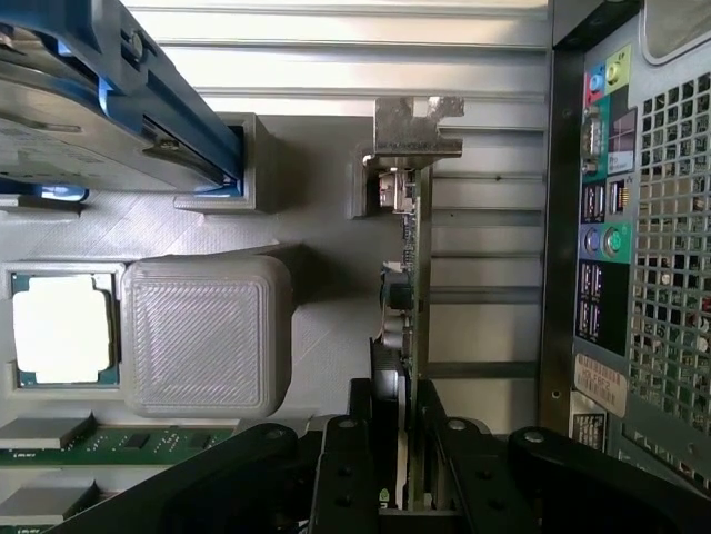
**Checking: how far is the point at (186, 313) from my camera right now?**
~74 millimeters.

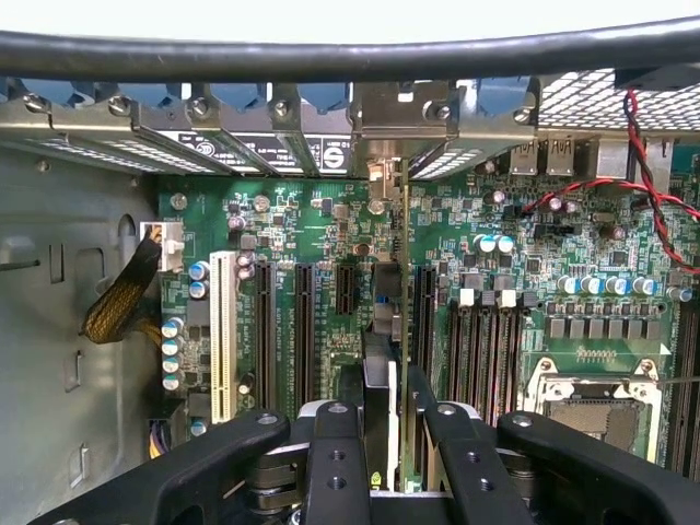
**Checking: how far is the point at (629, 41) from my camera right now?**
~66 millimeters.

